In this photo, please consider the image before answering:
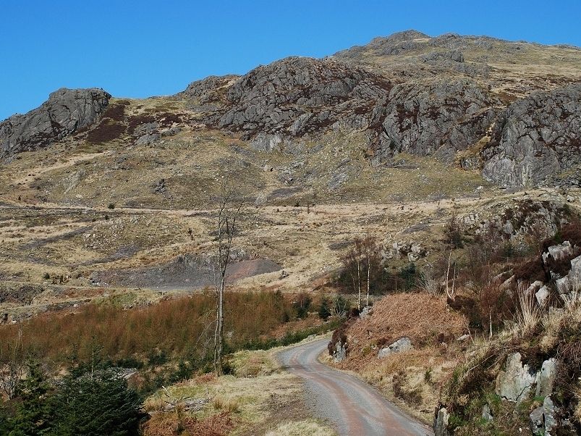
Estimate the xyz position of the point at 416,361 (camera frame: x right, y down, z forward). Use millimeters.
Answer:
(4281, 4868, 15766)

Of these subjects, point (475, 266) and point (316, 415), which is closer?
point (316, 415)

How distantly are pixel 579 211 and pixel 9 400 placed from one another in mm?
46509

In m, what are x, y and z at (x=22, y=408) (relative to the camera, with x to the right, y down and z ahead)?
(-6.86, 4.89, 11.61)

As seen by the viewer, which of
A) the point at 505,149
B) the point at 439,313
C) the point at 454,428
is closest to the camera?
the point at 454,428

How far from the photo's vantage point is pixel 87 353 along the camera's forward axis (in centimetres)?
3104

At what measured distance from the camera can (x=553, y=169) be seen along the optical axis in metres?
72.0

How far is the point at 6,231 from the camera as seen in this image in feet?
206

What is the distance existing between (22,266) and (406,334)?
45.9 m

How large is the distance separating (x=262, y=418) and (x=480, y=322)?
8530mm

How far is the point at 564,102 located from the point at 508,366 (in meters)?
87.0

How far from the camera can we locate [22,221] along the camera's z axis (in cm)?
6704

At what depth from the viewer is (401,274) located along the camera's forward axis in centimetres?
3849

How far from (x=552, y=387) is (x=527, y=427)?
69cm

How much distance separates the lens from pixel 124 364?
30220 mm

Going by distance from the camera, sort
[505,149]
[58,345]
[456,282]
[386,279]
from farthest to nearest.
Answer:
[505,149] → [386,279] → [58,345] → [456,282]

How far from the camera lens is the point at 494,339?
8.69m

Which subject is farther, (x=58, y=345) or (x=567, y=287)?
(x=58, y=345)

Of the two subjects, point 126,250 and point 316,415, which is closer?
point 316,415

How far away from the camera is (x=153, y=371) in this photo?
28.0 metres

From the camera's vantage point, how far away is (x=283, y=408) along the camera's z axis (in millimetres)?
13435

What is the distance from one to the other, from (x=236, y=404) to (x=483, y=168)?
7508cm

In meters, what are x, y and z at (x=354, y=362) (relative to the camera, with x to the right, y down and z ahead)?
(2.78, 6.32, 20.20)
